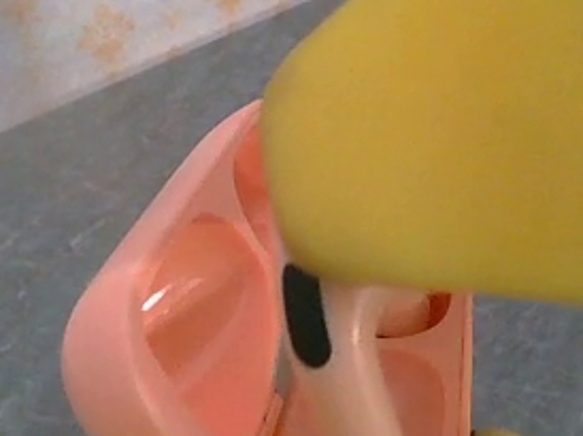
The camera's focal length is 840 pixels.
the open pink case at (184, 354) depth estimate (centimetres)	7.6
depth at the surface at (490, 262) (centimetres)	5.0
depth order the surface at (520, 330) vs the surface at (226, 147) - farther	surface at (520, 330)
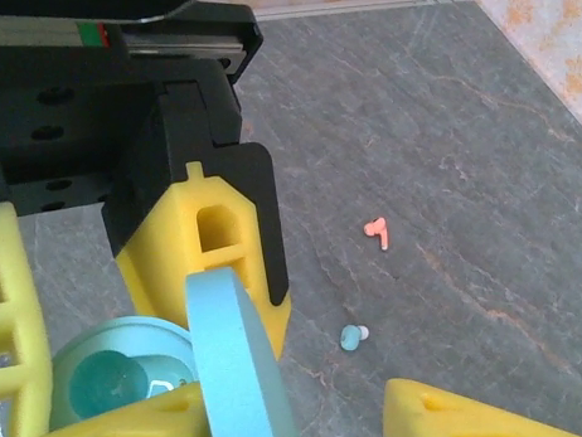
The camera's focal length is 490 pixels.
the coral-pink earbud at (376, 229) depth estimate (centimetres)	47.9
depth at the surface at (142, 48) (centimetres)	11.1
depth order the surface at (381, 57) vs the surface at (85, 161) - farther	surface at (381, 57)
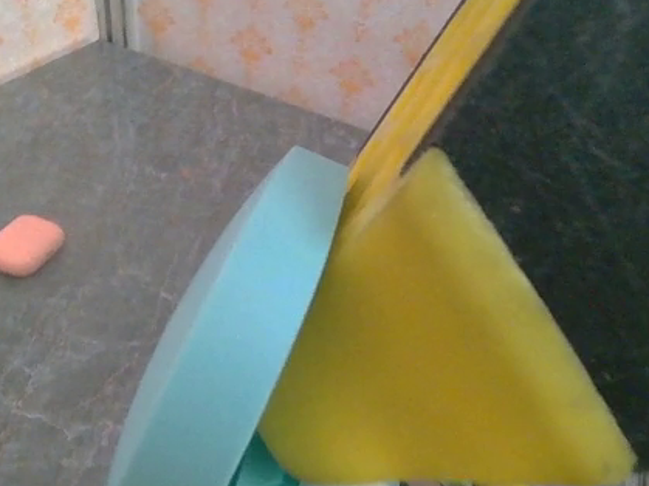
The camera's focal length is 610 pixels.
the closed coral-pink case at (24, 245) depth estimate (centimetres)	47.5
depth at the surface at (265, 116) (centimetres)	73.1
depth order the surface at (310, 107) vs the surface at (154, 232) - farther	surface at (310, 107)
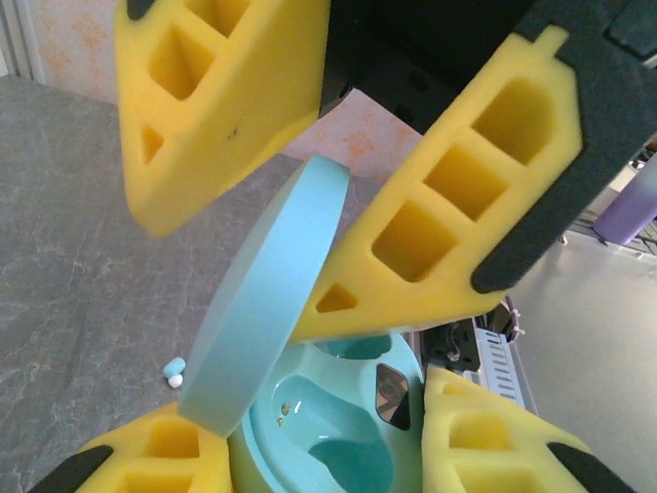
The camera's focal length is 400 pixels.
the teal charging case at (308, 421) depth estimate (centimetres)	7.4
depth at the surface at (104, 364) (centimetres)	36.5
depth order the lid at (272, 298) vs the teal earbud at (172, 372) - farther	teal earbud
